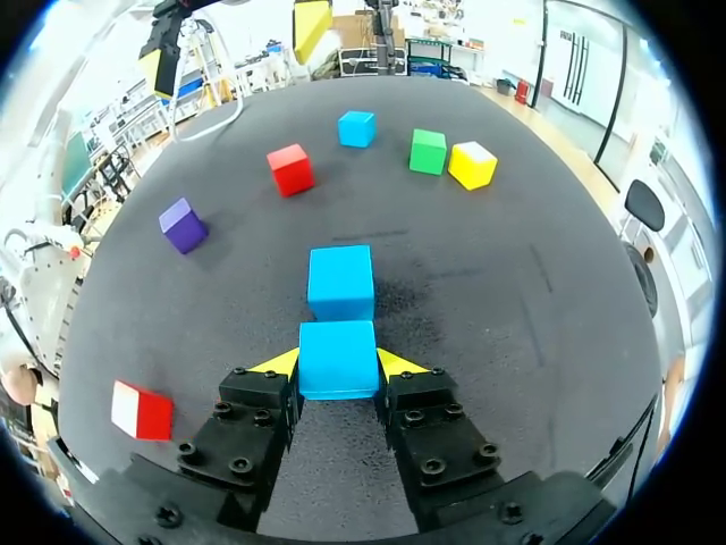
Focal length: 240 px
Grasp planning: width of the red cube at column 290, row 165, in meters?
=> 0.031 m
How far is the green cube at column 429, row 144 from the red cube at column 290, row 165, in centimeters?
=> 11.5 cm
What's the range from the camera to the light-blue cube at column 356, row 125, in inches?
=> 8.3 in
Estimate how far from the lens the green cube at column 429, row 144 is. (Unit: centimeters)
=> 17.6 cm
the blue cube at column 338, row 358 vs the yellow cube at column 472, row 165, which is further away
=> The yellow cube
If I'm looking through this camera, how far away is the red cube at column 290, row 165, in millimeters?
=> 173 mm
